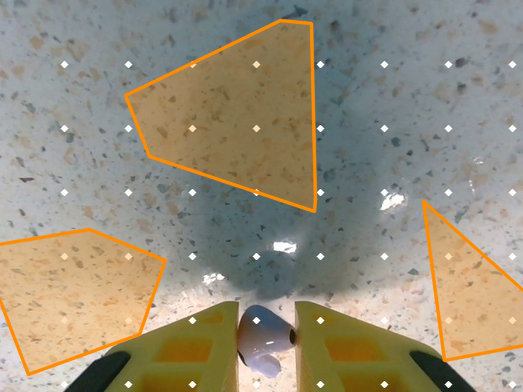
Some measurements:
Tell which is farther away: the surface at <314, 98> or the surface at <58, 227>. The surface at <58, 227>.
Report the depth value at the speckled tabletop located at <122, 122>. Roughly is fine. 8 centimeters.
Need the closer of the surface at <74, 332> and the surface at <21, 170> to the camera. The surface at <21, 170>.
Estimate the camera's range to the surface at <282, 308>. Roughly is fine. 10 centimeters.
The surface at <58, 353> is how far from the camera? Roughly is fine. 12 centimeters.
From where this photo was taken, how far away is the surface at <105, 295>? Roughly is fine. 11 centimeters.
